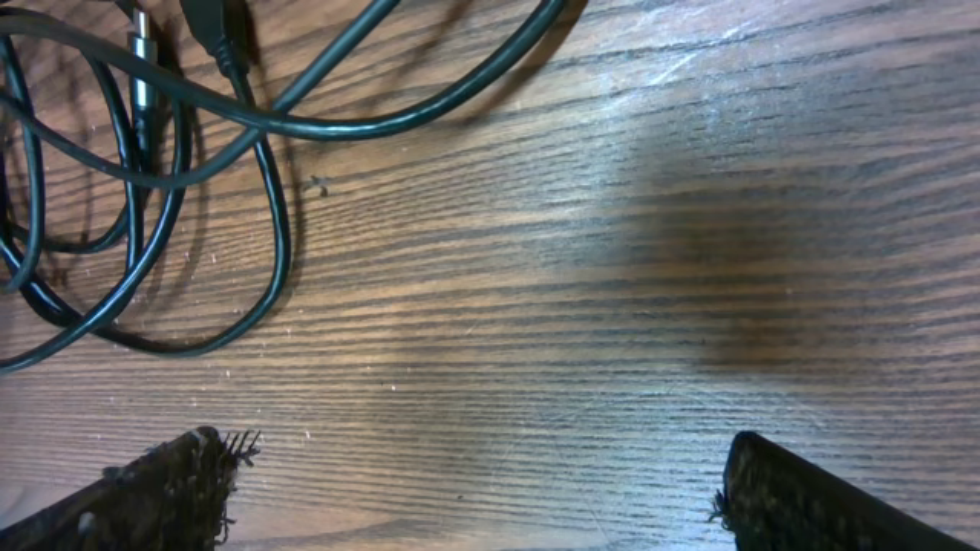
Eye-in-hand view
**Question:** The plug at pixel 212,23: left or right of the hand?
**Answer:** left

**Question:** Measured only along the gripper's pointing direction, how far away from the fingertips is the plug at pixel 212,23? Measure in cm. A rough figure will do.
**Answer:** 9 centimetres

